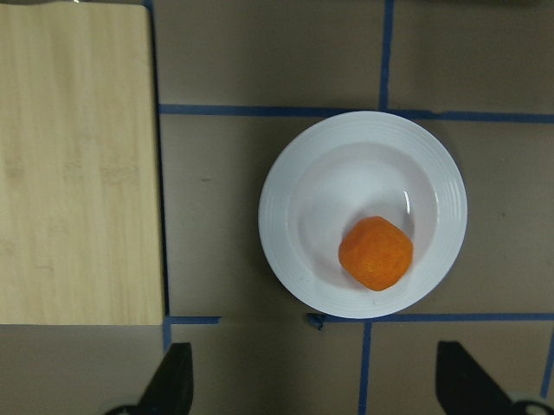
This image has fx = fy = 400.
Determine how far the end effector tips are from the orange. approximately 25.2 cm
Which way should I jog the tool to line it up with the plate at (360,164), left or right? right
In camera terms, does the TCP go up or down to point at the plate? up
